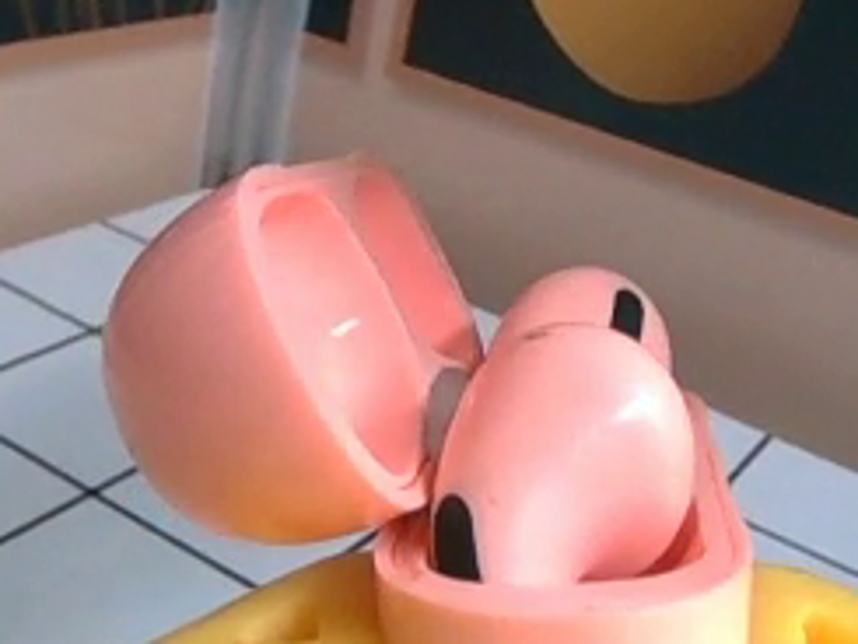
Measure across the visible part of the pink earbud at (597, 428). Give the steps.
Actual size ≈ 1.3 cm
Edge pixels: (450, 428), (691, 428)
Apparent size = 691 - 450 = 241 px
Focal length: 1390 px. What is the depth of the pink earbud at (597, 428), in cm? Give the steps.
Depth = focal length × actual size / apparent size = 1390 × 1.3 / 241 = 7.5 cm
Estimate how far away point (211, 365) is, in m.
0.072
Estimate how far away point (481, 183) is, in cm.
87.1
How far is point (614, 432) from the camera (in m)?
0.073
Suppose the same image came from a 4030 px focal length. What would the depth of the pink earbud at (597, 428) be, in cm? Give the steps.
Depth = focal length × actual size / apparent size = 4030 × 1.3 / 241 = 21.7 cm
